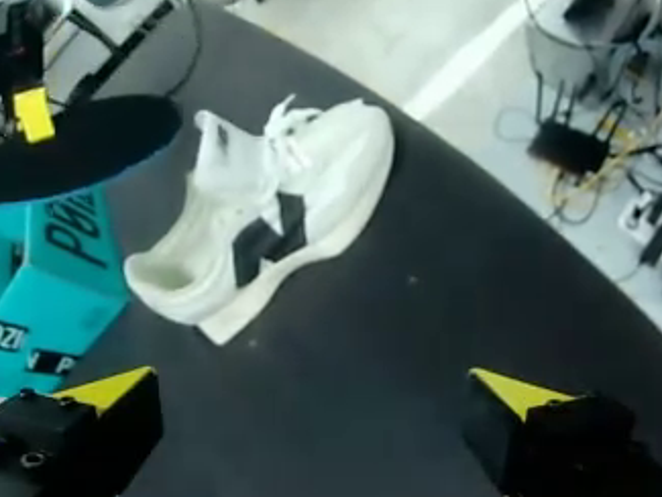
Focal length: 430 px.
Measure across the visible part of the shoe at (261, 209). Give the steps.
Real span ≈ 24.4 cm
Edges: (202, 331), (311, 110)
Apparent span = √((311 - 202)² + (331 - 110)²) = 246 px
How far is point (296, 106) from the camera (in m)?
0.529
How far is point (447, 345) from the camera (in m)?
0.318
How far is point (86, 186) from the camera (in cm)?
25.5
